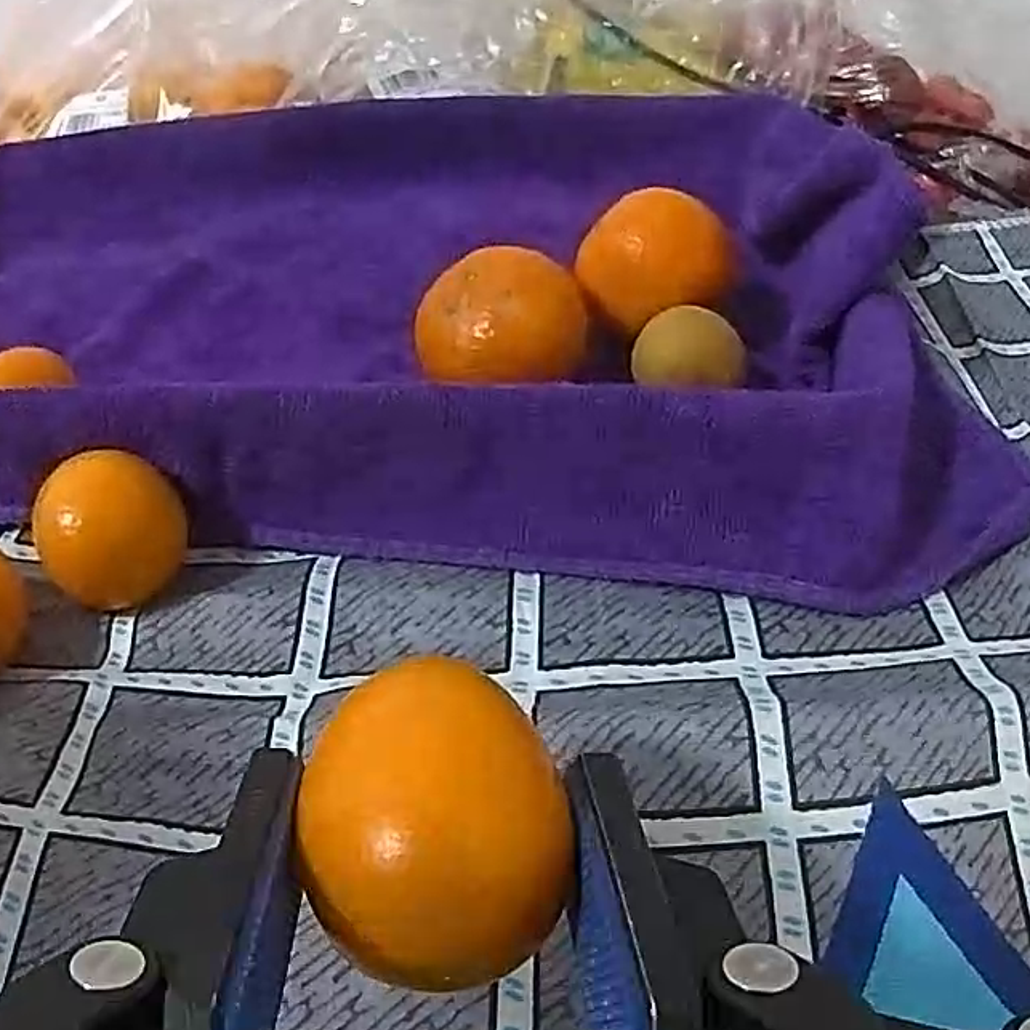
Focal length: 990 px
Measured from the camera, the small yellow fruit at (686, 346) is 0.224 metres away.
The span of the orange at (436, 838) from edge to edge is 0.030 metres.
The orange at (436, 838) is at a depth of 0.097 metres.
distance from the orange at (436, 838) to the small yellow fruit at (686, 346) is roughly 0.158 metres
